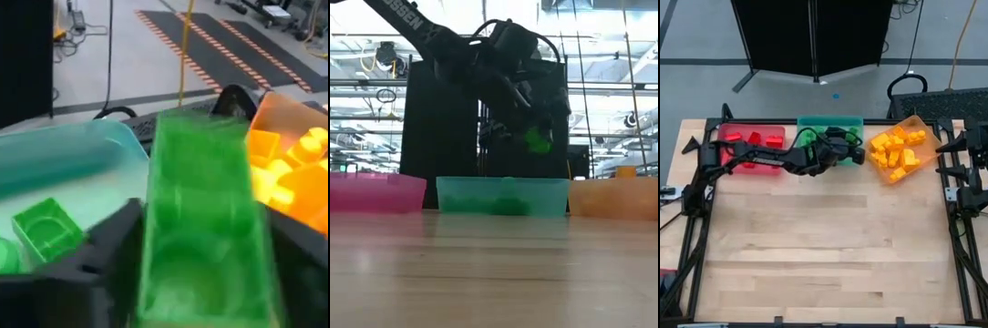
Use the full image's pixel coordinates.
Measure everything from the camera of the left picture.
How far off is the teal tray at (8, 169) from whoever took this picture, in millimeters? about 226 mm
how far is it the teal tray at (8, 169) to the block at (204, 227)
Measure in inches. about 7.7 in
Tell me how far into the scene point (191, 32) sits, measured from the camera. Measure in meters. about 2.945 m
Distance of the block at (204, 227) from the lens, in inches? about 3.3 in
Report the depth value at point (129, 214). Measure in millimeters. about 90 mm
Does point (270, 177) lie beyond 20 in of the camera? no
